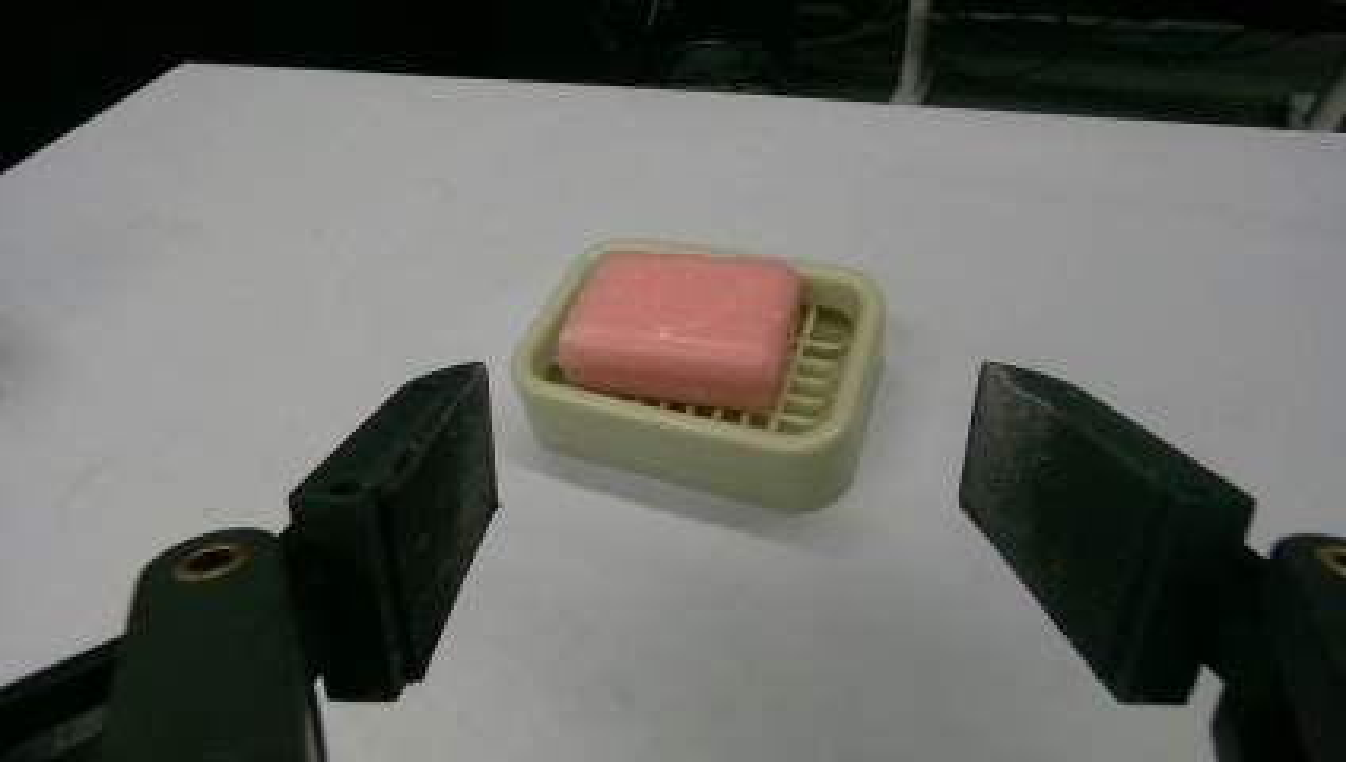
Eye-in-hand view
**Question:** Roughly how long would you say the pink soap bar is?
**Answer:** about 7.7 cm

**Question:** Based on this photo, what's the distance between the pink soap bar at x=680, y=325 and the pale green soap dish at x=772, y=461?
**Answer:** about 5.4 cm

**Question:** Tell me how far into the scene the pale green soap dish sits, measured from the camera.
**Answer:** about 21.0 cm

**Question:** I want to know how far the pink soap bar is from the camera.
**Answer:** about 22.7 cm

